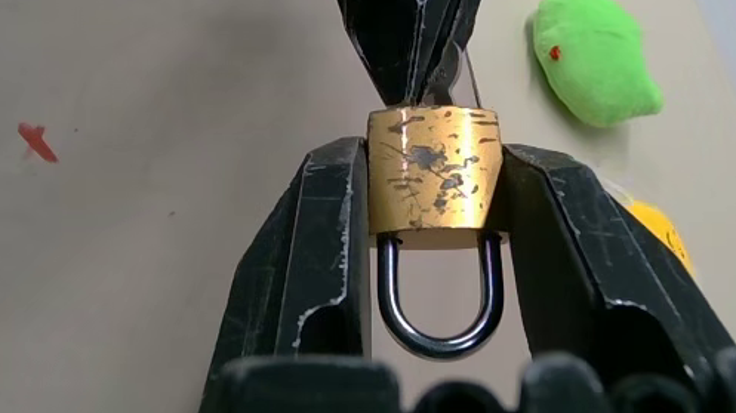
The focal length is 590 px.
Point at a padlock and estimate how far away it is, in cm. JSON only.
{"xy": [434, 165], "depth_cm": 9.4}
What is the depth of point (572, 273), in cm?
6.8
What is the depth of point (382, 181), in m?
0.10
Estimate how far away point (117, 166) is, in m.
0.20
